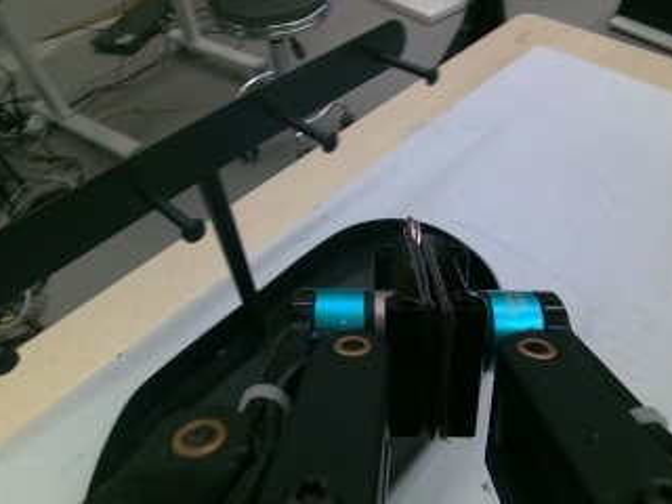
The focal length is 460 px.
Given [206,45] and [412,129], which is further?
[206,45]

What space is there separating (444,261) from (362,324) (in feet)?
0.09

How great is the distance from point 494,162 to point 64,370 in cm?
41.4

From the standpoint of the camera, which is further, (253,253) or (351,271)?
(253,253)

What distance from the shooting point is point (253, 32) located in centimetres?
114.6

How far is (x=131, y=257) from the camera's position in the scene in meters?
1.35

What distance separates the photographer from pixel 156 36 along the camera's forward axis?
2055 millimetres

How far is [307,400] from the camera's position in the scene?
0.06 metres

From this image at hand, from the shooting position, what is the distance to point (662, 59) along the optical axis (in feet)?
1.86

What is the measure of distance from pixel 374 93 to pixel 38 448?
61.85 inches

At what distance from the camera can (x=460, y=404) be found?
85 mm

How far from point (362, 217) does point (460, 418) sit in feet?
1.07

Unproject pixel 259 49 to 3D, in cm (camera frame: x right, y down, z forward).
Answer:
(-31.2, -83.6, 190.4)

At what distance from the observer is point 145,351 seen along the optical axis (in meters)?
0.35

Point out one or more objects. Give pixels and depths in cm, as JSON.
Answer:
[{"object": "tray", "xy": [347, 238], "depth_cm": 36.7}, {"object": "pegged bar", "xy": [187, 148], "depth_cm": 18.9}]

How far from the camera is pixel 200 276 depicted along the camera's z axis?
0.41 meters

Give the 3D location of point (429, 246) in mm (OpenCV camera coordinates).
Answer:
(23, -1, 110)

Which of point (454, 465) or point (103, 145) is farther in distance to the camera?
point (103, 145)
